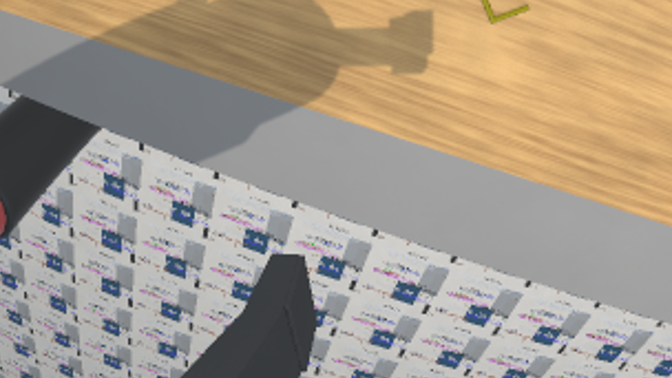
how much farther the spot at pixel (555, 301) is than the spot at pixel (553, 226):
45.5 inches
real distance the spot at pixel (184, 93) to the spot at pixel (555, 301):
55.0 inches
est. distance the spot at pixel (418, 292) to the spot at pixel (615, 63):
53.4 inches
